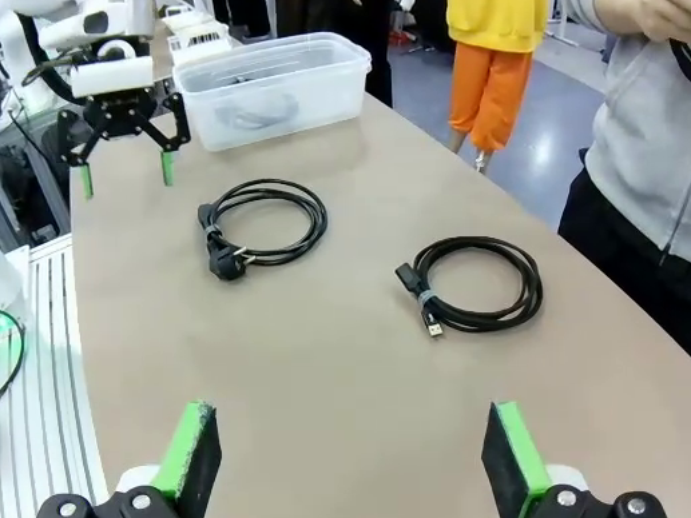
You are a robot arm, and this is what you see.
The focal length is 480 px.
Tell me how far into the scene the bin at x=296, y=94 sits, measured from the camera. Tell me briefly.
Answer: Depth: 76.4 cm.
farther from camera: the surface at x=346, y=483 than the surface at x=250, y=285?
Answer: No.
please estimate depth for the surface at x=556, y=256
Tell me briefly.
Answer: Looks like 56.8 cm.
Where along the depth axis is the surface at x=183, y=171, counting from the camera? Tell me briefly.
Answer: Roughly 75.7 cm from the viewpoint.
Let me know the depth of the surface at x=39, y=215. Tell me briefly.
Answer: The depth is 204.6 cm.
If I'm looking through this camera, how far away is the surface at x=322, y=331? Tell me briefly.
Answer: Its depth is about 49.8 cm.
